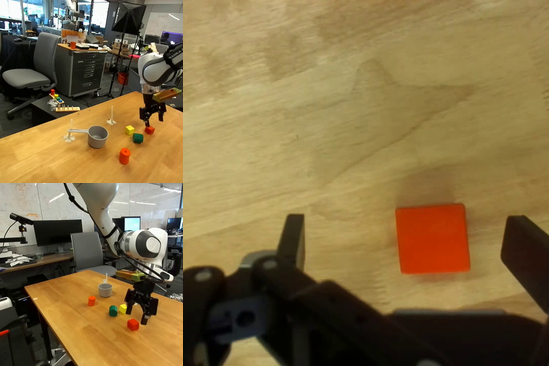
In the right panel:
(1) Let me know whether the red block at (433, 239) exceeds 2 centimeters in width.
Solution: yes
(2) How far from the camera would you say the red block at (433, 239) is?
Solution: 17.7 centimeters
